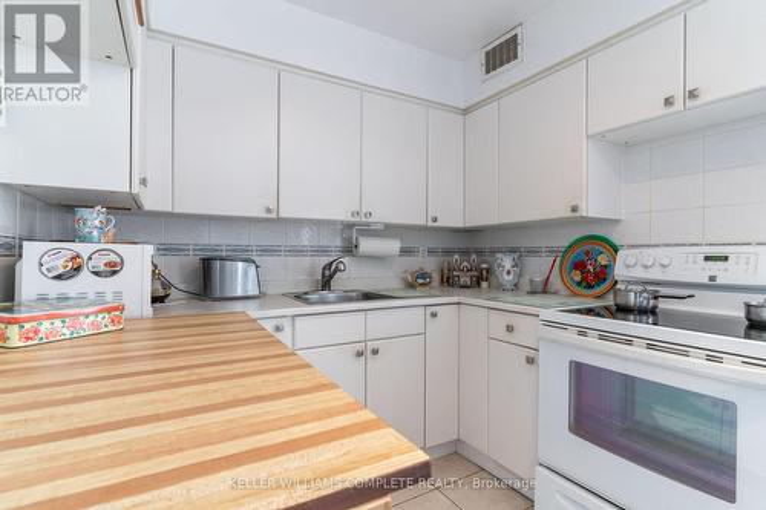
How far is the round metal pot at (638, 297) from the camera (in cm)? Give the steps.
Edge pixels: (612, 297), (659, 301)
Real span ≈ 18.6 cm
Apparent span = √((659 − 612)² + (301 − 297)²) = 47 px
Focal length ≈ 370 px
Depth = focal length × real span ÷ apparent span = 370 × 18.6 ÷ 47 = 146.4 cm
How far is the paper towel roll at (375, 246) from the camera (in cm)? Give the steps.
Edge pixels: (355, 246), (401, 248)
Real span ≈ 28.5 cm
Apparent span = √((401 − 355)² + (248 − 246)²) = 46 px
Depth = focal length × real span ÷ apparent span = 370 × 28.5 ÷ 46 = 229.2 cm
